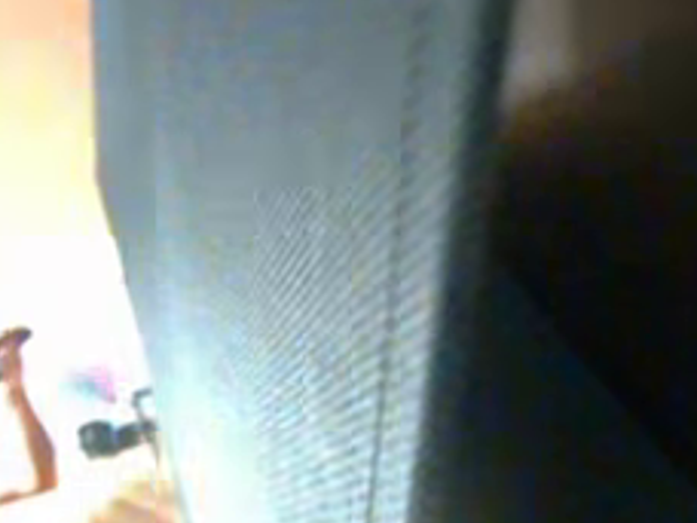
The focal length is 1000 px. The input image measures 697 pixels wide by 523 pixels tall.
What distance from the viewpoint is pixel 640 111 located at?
0.166m

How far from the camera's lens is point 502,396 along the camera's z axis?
189mm

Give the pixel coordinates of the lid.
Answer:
(304, 206)

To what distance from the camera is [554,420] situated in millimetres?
183

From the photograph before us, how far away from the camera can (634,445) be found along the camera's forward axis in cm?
17.8

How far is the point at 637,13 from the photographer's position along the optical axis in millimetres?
162

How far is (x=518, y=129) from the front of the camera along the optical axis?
0.214 meters

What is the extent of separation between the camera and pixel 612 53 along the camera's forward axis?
0.560 feet

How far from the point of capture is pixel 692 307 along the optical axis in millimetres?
161
